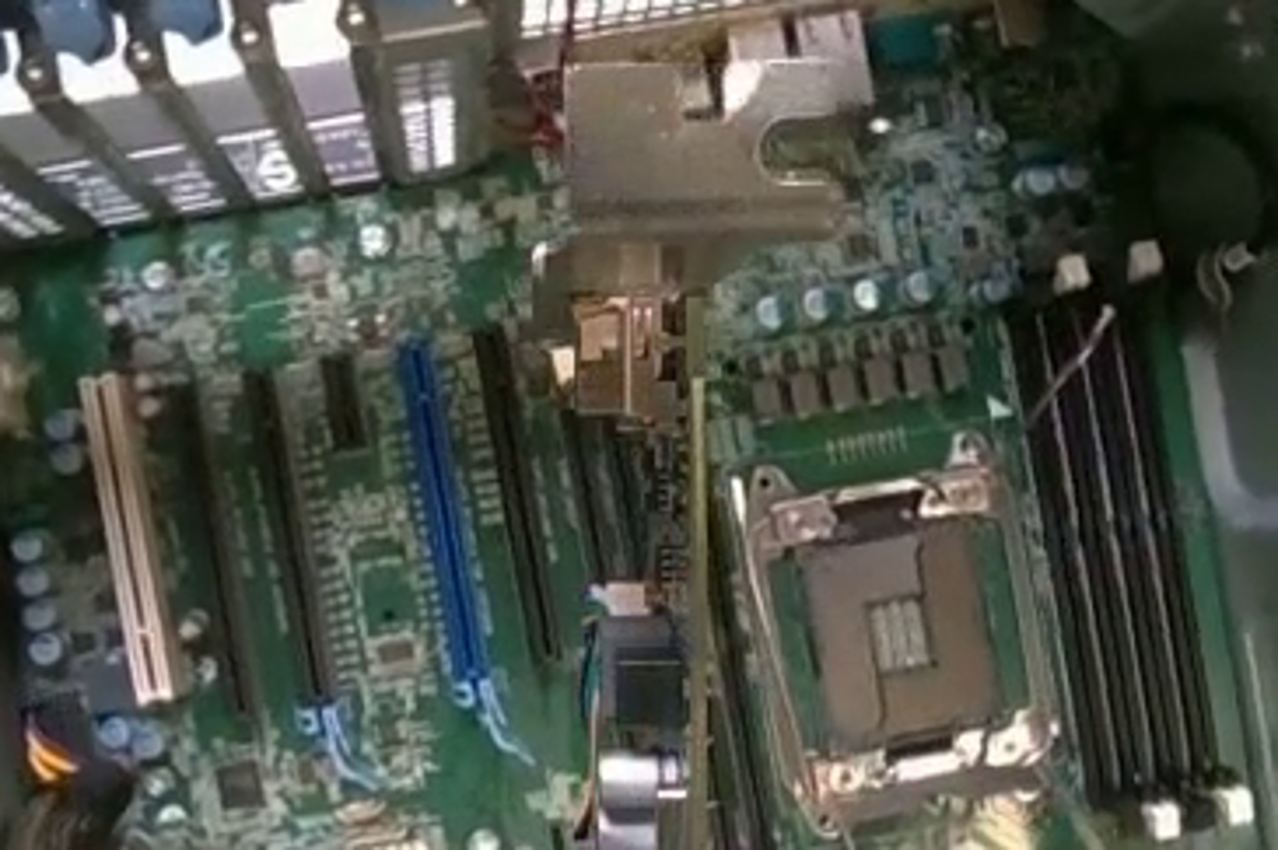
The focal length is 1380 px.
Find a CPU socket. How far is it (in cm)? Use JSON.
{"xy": [905, 711], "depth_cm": 37.2}
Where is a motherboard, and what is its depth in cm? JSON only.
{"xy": [313, 519], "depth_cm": 36.8}
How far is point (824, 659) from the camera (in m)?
0.371
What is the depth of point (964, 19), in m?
0.367
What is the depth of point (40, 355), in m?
0.367
